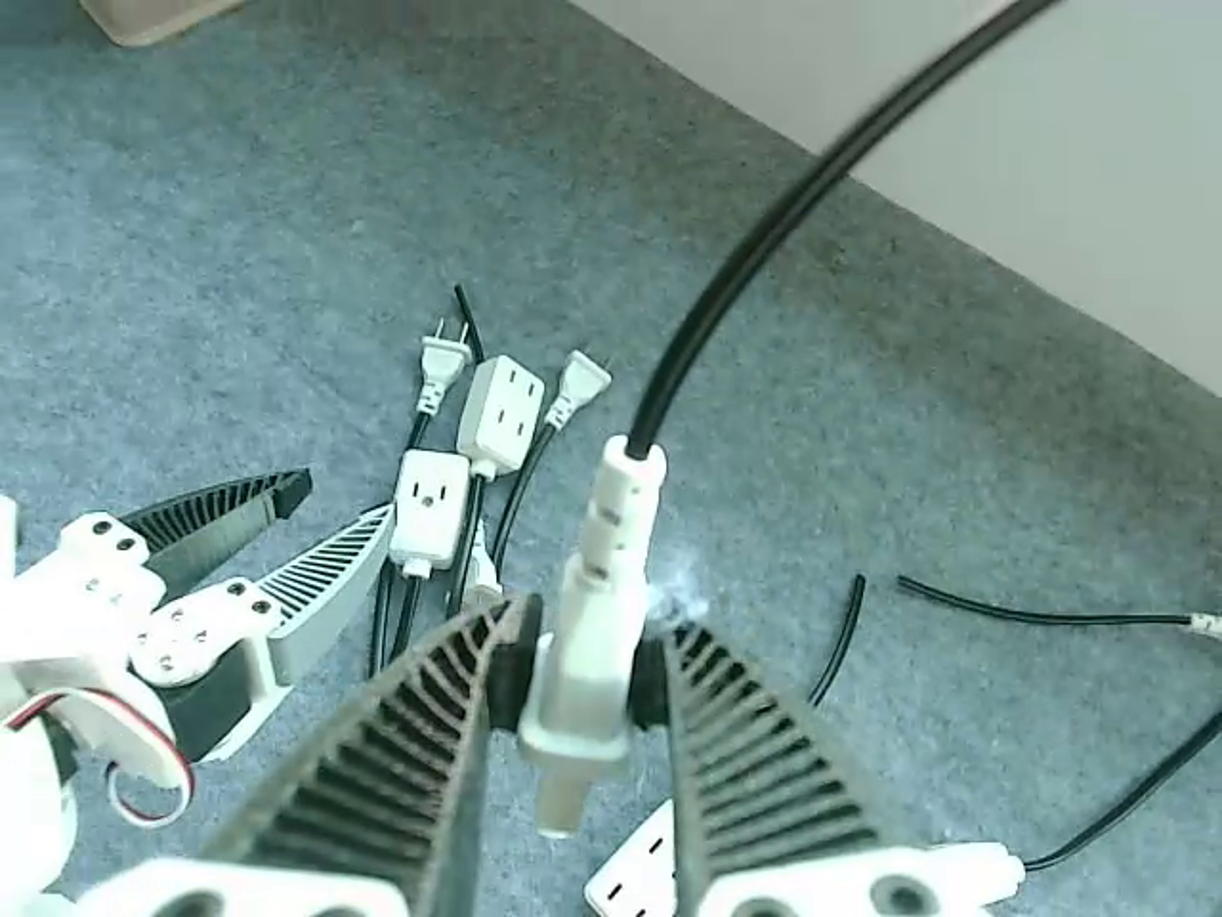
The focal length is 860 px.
Question: Can I get the width of the white plug located at x=503, y=405?
Answer: 3.3 cm

Question: Estimate depth: the white plug located at x=503, y=405.
Answer: 39.5 cm

